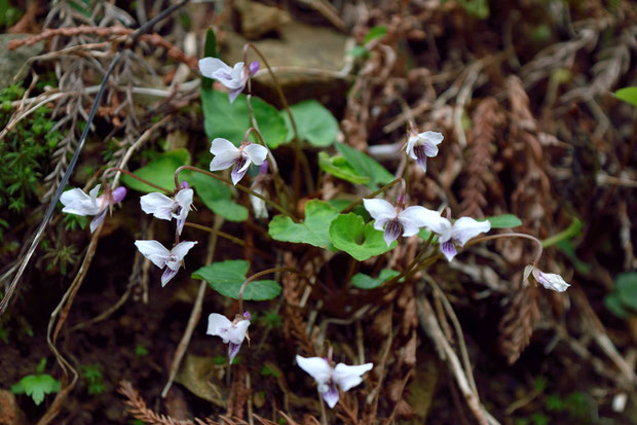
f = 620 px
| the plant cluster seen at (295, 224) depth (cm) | 15.5 |
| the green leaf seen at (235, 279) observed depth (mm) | 151 |
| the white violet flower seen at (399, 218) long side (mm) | 16 |
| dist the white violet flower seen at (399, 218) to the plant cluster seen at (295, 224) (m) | 0.030 |
